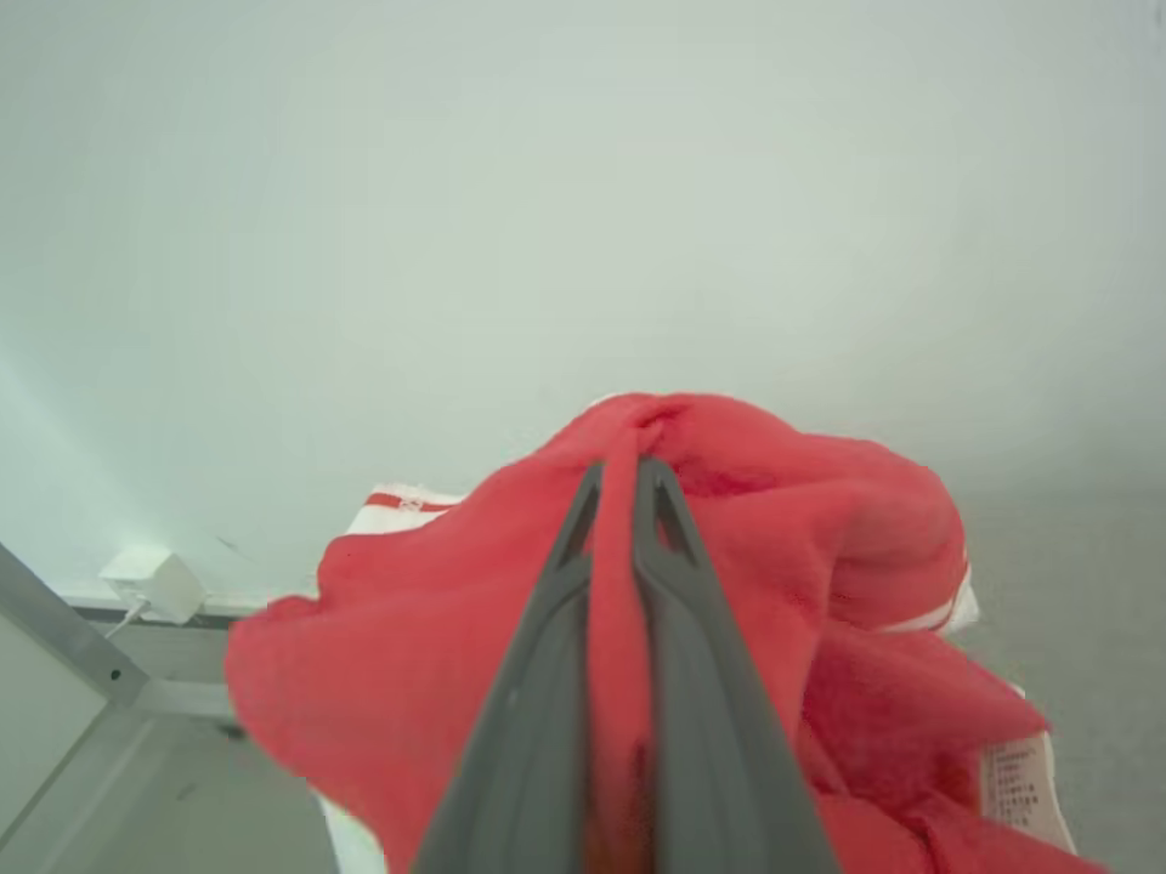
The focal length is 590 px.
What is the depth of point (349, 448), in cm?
56.2
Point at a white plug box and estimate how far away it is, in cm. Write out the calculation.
Location: (153, 584)
Opposite edges: (123, 552), (189, 618)
Size in the image = sqrt((189 - 123)^2 + (618 - 552)^2) = 93 px
Physical size ≈ 11.6 cm
Distance = focal length * physical size / size in the image = 590 * 11.6 / 93 = 73.6 cm
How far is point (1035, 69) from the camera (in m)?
0.33
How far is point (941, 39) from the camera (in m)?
0.33
